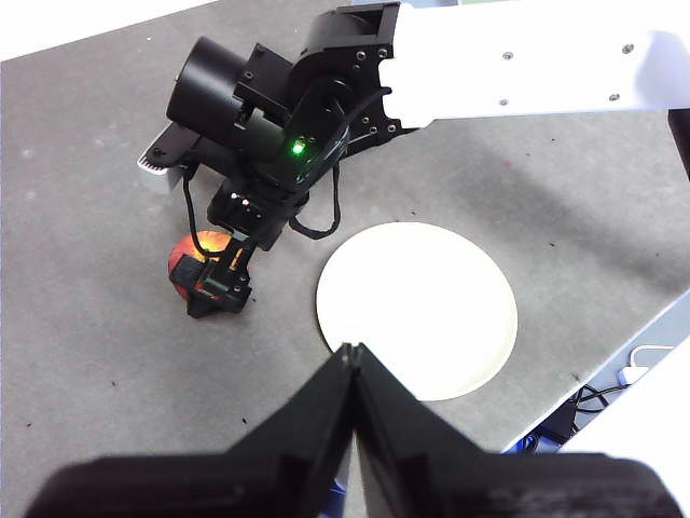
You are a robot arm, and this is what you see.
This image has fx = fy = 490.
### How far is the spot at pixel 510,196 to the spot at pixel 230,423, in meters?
0.417 meters

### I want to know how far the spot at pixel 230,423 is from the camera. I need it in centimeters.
43.5 centimeters

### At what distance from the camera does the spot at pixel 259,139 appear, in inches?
12.6 inches

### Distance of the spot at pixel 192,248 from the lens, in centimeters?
45.7 centimeters

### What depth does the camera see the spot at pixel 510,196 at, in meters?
0.611 meters

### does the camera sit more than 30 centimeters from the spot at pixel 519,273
Yes

